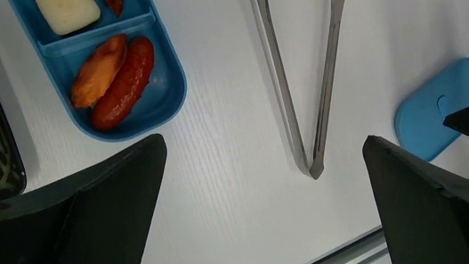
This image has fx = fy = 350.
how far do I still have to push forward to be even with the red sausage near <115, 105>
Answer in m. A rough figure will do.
0.12 metres
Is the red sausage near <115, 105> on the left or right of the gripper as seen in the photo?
Left
